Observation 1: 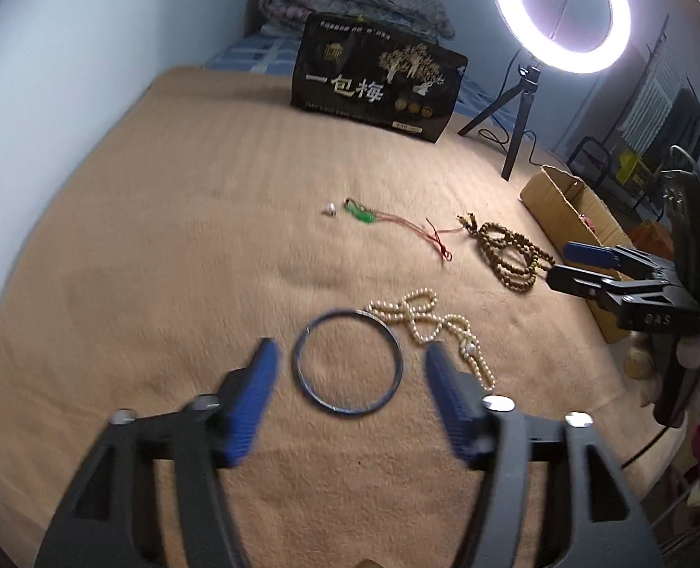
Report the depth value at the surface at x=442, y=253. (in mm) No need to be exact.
About 258 millimetres.

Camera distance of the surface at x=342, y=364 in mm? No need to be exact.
About 180 millimetres.

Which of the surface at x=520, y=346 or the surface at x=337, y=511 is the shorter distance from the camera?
The surface at x=337, y=511.

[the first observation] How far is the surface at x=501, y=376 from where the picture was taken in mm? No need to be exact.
About 200 millimetres.

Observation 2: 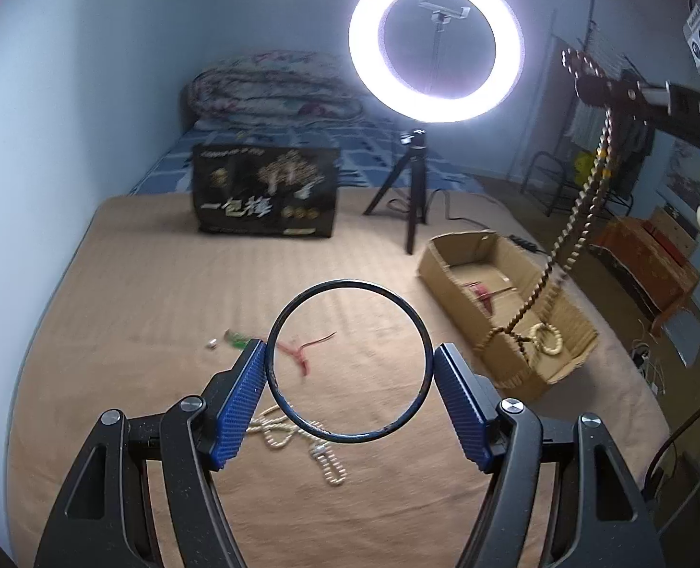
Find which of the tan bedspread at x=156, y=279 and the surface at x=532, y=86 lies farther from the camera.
The surface at x=532, y=86.

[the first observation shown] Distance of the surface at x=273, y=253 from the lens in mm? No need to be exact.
About 213 millimetres.

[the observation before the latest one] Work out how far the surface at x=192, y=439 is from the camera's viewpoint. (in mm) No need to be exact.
About 58 millimetres.

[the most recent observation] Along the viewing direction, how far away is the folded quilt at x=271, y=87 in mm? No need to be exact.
About 906 millimetres.

